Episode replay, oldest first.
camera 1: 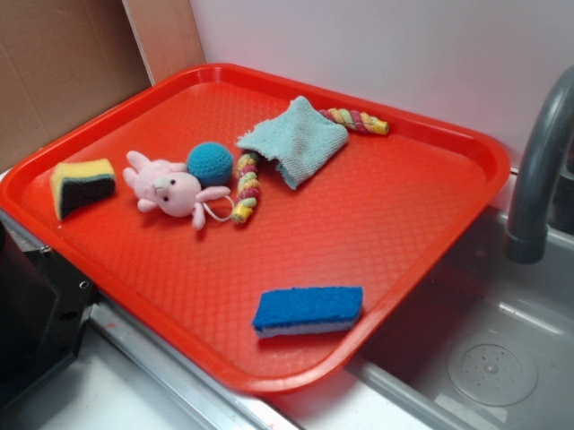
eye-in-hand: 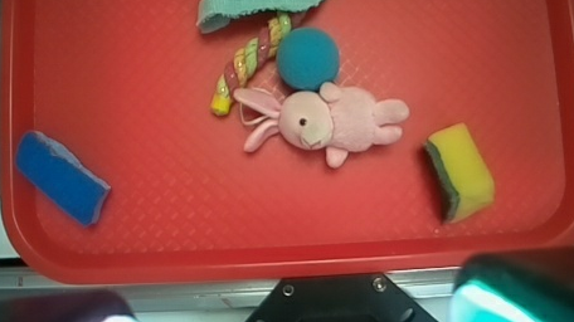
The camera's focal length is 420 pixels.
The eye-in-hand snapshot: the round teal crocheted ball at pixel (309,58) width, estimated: 4.2 cm
